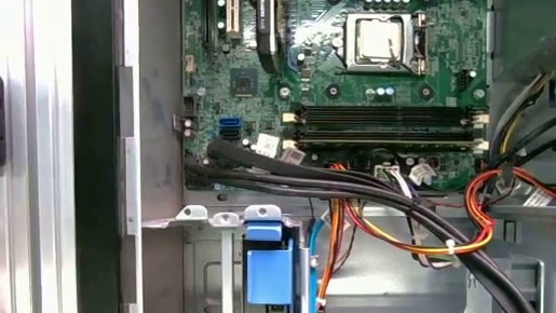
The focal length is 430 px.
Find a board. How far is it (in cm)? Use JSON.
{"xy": [227, 83], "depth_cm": 34.2}
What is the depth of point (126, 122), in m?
0.19
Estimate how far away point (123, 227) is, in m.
0.19
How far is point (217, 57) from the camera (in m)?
0.34
